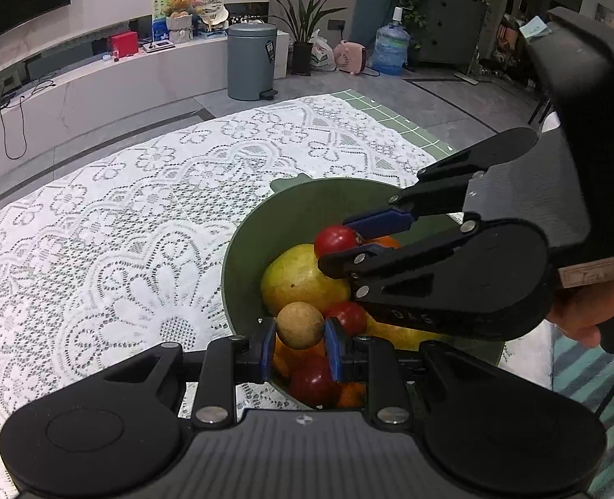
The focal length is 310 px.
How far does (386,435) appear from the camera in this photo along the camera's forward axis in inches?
2.15

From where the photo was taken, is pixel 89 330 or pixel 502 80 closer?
pixel 89 330

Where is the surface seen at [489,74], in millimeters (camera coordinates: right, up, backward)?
(2551, 2448, -3243)

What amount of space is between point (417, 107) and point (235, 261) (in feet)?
6.285

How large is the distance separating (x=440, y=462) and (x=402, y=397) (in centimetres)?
2.3

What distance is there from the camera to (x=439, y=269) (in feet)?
0.362

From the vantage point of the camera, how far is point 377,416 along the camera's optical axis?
61mm

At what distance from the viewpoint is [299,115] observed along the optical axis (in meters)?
0.501

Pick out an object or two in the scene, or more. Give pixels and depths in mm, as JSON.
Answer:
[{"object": "yellow-green mango", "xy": [298, 279], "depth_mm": 214}, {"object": "round tan-brown fruit", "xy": [301, 325], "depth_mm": 145}]

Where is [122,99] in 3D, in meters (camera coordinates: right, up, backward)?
(-0.917, 0.749, -1.208)

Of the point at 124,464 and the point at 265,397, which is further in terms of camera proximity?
the point at 265,397

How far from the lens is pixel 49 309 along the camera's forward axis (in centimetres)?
22.2

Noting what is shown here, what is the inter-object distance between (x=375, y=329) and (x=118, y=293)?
22.6cm

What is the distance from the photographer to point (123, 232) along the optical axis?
0.293 meters

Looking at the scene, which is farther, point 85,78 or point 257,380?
point 85,78

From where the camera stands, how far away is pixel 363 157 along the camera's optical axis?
0.429m

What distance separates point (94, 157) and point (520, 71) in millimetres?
5441

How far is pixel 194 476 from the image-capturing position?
0.136 ft
